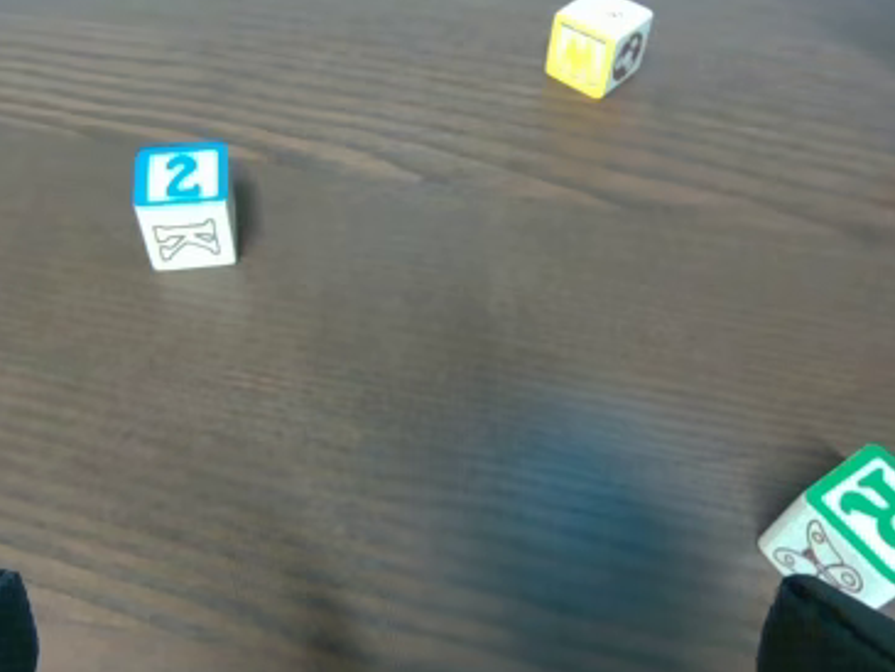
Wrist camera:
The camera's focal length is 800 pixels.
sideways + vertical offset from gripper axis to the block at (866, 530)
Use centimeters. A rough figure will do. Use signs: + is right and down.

(12, 5)

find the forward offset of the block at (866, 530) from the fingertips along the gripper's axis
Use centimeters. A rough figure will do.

8

